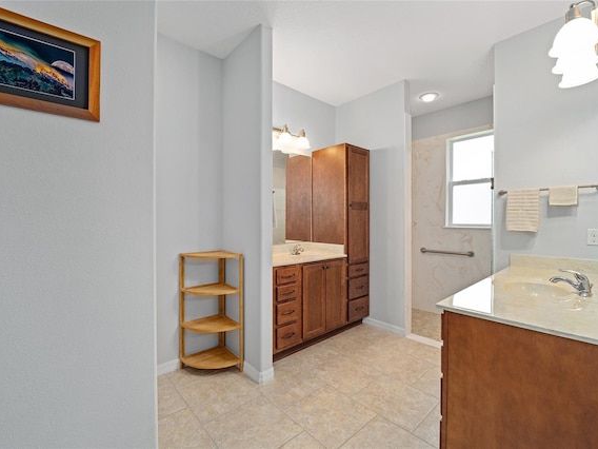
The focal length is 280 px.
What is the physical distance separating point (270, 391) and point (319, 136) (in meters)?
2.86

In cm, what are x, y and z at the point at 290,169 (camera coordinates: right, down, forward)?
(-10, -65, 326)

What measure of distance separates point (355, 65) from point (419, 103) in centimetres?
137

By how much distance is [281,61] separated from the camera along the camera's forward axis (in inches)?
108

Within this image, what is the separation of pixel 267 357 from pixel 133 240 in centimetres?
152

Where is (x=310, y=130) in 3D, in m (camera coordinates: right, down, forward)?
(0.14, -1.18, 3.48)

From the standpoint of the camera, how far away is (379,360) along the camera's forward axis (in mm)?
2490

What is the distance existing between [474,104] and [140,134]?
12.9ft

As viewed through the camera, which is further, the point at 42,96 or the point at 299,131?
the point at 299,131

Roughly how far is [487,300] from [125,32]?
1938mm

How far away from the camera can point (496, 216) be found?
2346 mm

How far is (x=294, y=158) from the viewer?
3300mm

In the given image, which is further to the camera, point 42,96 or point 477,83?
point 477,83

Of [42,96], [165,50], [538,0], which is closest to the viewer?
[42,96]

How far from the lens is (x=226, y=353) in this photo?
251 cm

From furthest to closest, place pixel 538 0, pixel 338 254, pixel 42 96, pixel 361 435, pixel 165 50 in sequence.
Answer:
pixel 338 254 → pixel 165 50 → pixel 538 0 → pixel 361 435 → pixel 42 96

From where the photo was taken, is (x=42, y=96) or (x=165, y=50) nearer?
(x=42, y=96)

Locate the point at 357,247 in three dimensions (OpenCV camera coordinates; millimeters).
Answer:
(684, 265, 3244)

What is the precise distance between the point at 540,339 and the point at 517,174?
1.73m

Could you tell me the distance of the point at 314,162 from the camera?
337 centimetres

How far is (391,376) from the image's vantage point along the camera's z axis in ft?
7.32

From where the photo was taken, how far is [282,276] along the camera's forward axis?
250 cm

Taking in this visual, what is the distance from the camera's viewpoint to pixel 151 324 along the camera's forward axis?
118 centimetres
